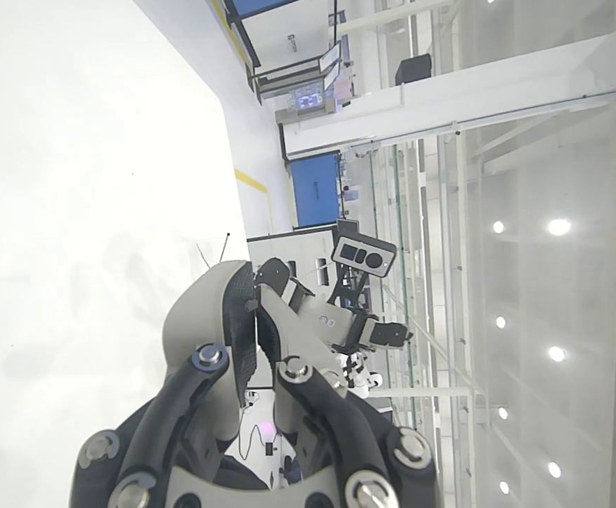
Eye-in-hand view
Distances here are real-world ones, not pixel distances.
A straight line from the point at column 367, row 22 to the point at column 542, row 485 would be 19.5 ft long.
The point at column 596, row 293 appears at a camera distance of 11.1 ft.
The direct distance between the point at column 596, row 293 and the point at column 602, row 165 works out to 3.8 ft.
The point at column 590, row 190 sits 11.2 ft from the camera.
